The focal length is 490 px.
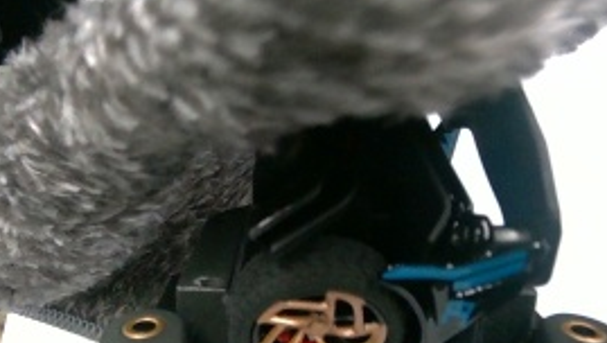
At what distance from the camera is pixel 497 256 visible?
0.07 metres

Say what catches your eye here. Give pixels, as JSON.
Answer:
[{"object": "cloth", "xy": [280, 64]}]

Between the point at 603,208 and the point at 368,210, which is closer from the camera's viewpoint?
the point at 368,210

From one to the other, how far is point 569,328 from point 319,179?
41 mm

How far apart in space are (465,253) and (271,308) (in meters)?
0.03

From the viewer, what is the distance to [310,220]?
0.248 feet

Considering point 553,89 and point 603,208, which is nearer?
point 603,208

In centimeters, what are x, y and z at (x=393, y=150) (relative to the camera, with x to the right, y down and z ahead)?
(1.4, -0.3, 7.5)

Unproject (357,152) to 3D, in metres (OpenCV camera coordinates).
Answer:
(0.008, -0.003, 0.078)

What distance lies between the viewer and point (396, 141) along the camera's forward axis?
7.5 cm

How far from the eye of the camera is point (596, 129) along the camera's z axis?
299mm

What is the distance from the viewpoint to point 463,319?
6.8cm

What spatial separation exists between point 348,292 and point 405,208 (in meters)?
0.02

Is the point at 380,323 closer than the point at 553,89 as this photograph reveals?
Yes

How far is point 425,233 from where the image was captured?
0.07 metres

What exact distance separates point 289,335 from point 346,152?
0.03 metres

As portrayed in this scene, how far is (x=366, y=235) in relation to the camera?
0.08 metres

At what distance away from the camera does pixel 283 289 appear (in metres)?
0.07
